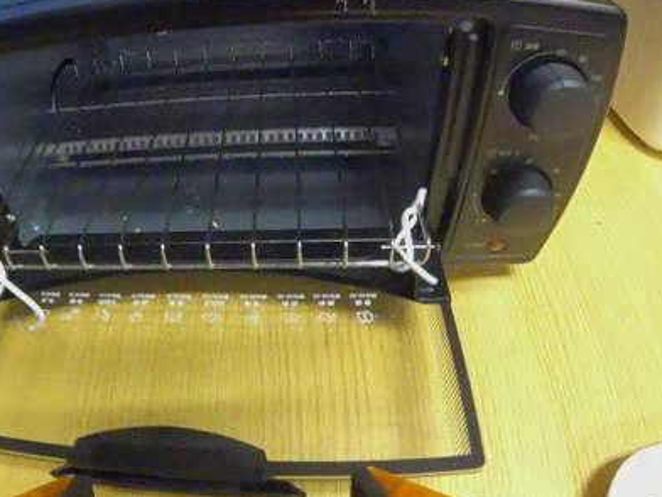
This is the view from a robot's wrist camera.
What's the camera depth reading for pixel [335, 338]? -> 297 millimetres
Which would the camera see as farther away: pixel [90, 300] or pixel [95, 21]? -> pixel [90, 300]
Quick one: pixel [466, 480] nearer the lens than pixel [353, 2]? Reply YES or NO. -> NO
Check whether the distance from the camera to pixel [2, 242] exceeds 450 millimetres. Reply YES or NO. -> NO
Tell me the distance between the camera and pixel [463, 387]. -> 282 millimetres
